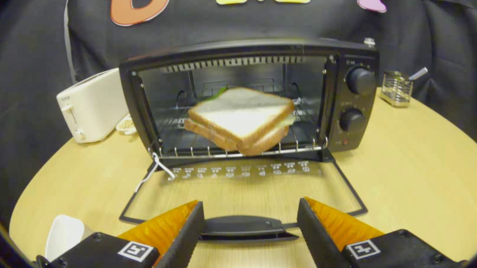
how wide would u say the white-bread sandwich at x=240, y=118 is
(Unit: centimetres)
It measures about 12.7 centimetres.
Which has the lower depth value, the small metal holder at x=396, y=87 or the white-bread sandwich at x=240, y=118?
Pretty sure it's the white-bread sandwich.
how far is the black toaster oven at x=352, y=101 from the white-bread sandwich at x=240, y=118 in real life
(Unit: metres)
About 0.148 metres, straight-line.
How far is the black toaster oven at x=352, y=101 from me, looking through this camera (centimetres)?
22.8 centimetres, roughly.
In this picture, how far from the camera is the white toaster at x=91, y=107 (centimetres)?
The white toaster at x=91, y=107 sits about 32.9 centimetres away.
